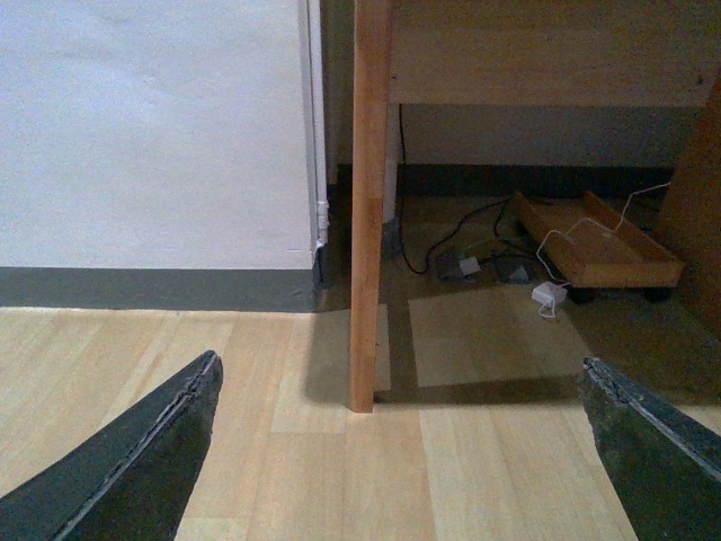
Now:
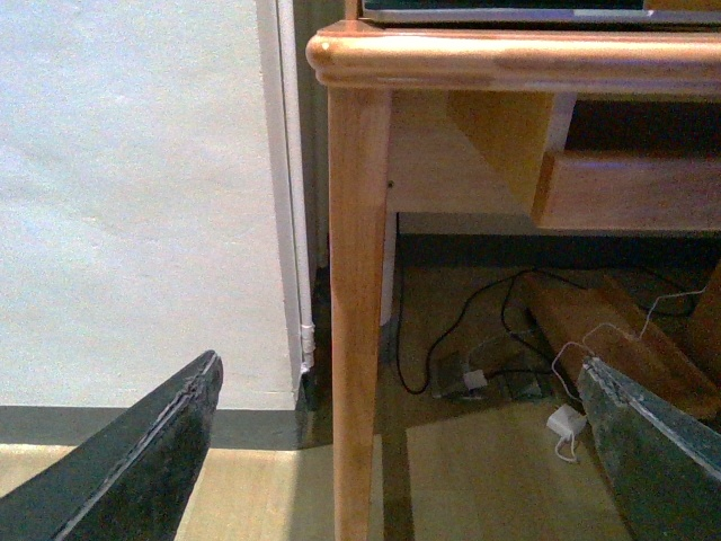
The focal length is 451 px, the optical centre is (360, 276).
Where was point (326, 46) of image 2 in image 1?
moved
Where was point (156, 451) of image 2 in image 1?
on the gripper
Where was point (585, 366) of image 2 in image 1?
on the gripper
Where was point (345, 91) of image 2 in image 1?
moved
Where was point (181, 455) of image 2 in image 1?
on the gripper
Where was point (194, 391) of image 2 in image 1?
on the gripper
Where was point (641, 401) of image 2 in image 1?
on the gripper
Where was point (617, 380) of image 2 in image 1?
on the gripper
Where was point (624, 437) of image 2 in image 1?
on the gripper
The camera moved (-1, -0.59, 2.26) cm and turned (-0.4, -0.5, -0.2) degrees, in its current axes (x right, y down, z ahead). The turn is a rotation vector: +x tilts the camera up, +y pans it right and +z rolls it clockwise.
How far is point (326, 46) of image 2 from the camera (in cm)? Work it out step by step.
Same point in image 1: it moved, so can't triangulate
Estimated depth: about 25.0 cm
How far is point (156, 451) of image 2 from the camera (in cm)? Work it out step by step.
Same point in image 1: it moves with the camera, so can't triangulate
Estimated depth: about 7.4 cm
